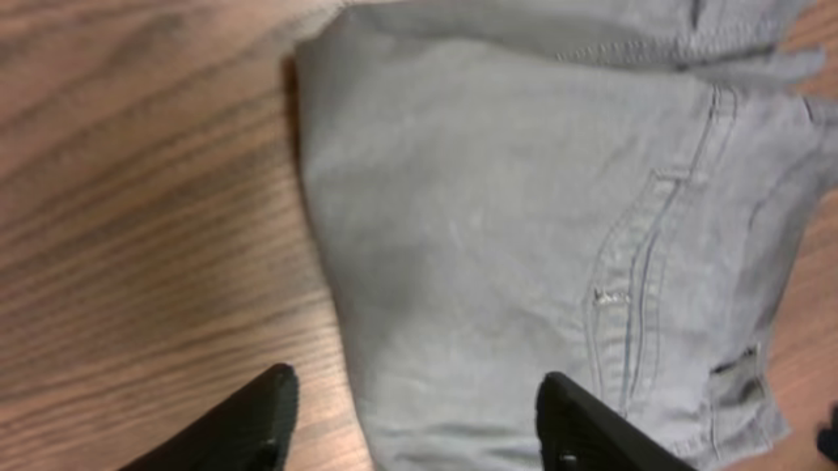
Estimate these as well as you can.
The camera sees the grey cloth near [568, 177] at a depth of 0.209 m.
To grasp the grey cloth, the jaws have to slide right.
